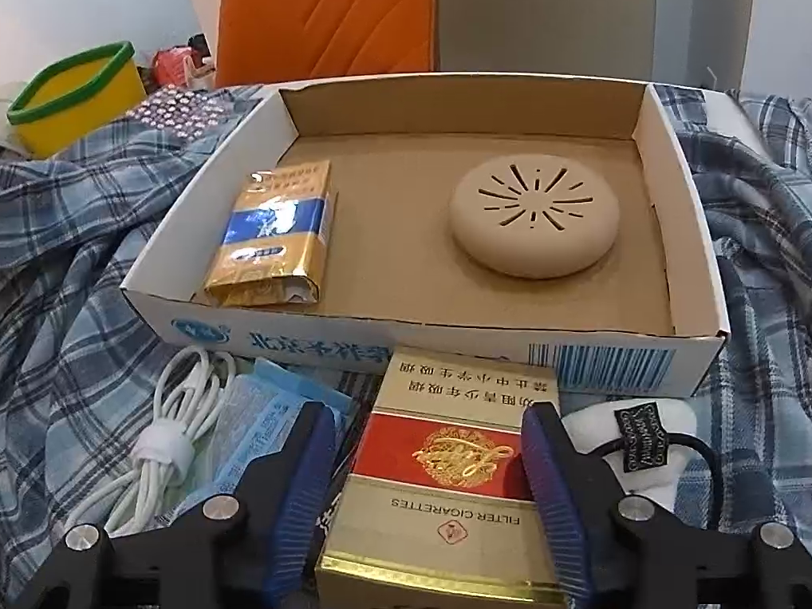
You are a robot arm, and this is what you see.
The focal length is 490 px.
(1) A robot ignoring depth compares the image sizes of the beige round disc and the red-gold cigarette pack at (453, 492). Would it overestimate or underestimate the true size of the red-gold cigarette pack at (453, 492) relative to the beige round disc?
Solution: overestimate
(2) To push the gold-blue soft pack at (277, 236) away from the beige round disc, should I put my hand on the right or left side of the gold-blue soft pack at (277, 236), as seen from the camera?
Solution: right
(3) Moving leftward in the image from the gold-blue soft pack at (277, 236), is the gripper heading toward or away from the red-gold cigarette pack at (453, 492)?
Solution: away from
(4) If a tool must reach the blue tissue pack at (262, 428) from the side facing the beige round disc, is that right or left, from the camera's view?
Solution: right
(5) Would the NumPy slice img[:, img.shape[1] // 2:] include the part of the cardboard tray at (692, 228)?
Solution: yes
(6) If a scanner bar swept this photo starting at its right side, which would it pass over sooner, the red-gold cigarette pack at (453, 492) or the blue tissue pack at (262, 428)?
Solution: the red-gold cigarette pack
